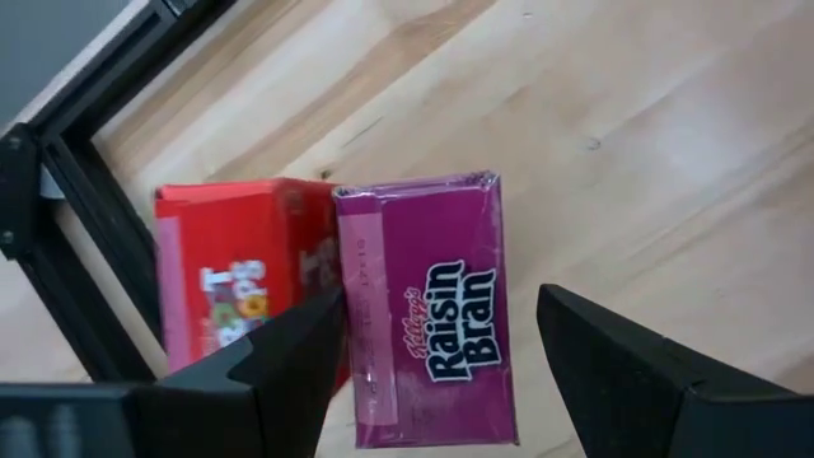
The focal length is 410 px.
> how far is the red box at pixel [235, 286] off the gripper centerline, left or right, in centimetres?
Left 6 cm
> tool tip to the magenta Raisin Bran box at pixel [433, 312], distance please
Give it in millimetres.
6 mm
